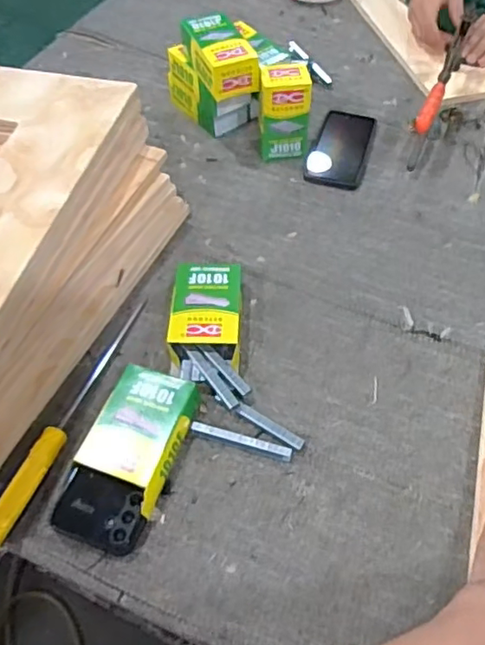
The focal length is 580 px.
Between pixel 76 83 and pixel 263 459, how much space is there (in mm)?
483

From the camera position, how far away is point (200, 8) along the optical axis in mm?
1084

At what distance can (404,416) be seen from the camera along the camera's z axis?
1.918ft

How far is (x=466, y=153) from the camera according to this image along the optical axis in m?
0.81

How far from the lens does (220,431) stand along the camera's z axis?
58.5 centimetres

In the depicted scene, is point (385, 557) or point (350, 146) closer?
point (385, 557)

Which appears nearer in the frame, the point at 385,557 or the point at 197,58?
the point at 385,557

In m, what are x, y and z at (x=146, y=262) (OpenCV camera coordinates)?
(-0.115, -0.073, 0.706)

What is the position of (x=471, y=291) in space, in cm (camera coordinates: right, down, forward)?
(26.9, -3.6, 67.2)

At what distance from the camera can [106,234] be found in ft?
2.07

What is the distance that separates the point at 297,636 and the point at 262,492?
0.398 feet

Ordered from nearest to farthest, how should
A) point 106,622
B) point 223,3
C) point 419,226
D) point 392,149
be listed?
1. point 419,226
2. point 392,149
3. point 106,622
4. point 223,3

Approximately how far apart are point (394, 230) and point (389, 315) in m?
0.14

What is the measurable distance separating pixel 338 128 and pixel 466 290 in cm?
33.1

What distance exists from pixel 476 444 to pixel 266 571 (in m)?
0.23

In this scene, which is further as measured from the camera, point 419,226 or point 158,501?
point 419,226

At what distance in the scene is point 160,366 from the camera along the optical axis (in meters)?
0.63

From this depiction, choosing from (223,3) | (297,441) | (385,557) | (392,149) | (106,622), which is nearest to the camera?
(385,557)

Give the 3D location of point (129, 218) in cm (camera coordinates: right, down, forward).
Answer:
(-12.7, -11.7, 65.7)

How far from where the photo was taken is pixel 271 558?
1.688ft

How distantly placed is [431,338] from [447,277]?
0.310 ft

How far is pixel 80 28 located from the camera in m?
1.04

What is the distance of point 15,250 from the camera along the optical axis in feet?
1.76
